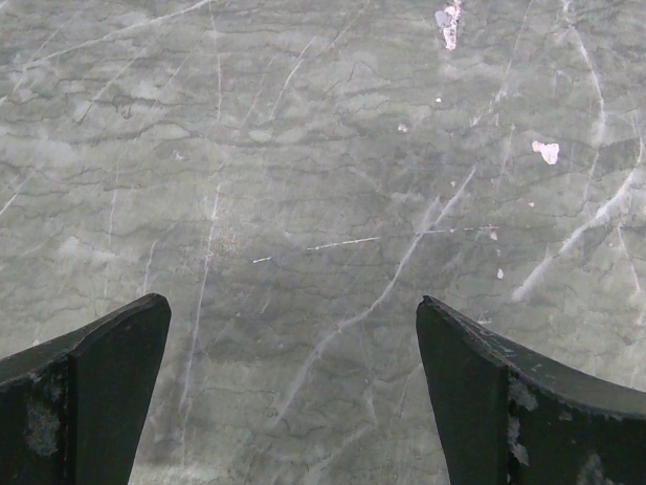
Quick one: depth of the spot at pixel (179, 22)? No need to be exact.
Estimated at 22 cm.

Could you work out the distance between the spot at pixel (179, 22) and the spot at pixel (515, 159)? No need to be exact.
It comes to 17 cm.

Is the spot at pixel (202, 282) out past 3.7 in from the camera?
yes

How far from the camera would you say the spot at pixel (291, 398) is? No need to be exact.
16 cm from the camera.

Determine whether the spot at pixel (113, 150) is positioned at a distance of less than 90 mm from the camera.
no

